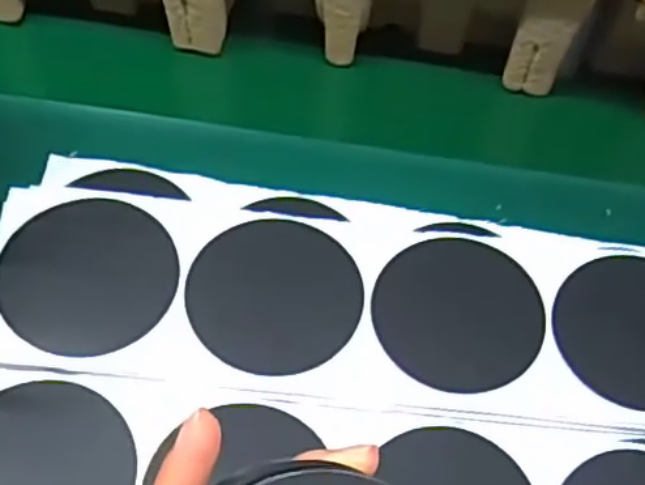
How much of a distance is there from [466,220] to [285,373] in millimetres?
156

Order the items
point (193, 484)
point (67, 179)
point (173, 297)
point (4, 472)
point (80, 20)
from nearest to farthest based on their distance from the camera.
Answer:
point (193, 484), point (4, 472), point (173, 297), point (67, 179), point (80, 20)

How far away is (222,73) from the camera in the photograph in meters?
0.579

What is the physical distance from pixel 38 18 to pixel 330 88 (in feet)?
0.679

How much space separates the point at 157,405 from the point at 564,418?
0.704ft

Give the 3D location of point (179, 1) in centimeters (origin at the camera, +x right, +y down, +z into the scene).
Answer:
(-9.0, -14.9, 53.2)

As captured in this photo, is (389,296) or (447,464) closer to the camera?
(447,464)

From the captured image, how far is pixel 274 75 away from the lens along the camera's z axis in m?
0.580

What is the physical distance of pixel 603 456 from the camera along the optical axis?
39.1 centimetres

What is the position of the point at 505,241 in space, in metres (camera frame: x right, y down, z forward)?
(0.109, 0.001, 0.463)

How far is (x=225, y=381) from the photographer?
1.319ft

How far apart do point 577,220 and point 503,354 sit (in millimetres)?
132

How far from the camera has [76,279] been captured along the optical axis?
42.8 centimetres

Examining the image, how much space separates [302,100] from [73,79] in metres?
0.164

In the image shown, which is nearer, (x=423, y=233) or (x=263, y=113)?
(x=423, y=233)

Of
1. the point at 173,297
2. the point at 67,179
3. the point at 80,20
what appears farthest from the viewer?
the point at 80,20

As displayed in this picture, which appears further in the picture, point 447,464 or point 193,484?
point 447,464

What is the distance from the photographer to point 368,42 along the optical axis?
1.984 ft

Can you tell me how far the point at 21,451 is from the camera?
37.9 cm

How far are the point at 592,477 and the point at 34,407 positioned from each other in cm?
28.6

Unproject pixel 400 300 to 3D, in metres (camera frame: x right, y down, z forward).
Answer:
(0.043, 0.033, 0.424)

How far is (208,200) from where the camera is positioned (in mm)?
477

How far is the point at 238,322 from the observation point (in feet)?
1.372
